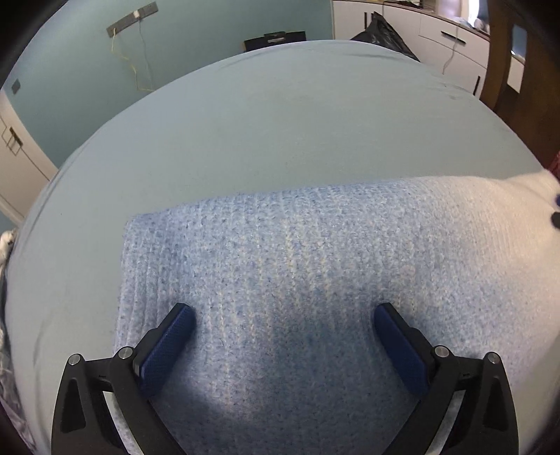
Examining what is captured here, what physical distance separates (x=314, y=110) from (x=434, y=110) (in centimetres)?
23.8

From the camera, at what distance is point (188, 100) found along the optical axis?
383 mm

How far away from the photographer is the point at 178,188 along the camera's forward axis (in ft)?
0.751

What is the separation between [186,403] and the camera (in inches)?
3.52

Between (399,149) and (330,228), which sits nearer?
(330,228)

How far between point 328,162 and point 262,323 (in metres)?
0.180

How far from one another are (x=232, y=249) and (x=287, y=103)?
0.276 metres

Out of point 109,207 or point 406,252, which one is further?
point 109,207

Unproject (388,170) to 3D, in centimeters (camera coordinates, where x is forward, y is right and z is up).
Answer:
(20.7, 11.4, 7.6)

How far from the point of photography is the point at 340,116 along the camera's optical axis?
26.5 centimetres

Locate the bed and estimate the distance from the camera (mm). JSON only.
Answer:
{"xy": [280, 123], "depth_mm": 263}

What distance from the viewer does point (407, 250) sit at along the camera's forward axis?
11.9 centimetres

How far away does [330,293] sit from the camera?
4.54 inches

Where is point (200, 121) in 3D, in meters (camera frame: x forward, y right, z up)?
(0.313, -0.145, 0.207)

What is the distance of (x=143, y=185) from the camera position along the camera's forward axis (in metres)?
0.251

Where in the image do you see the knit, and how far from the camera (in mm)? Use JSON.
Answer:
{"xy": [280, 273], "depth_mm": 123}

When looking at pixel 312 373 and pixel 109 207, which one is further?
pixel 109 207

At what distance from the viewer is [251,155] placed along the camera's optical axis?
0.780ft

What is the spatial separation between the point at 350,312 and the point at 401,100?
1.273 feet
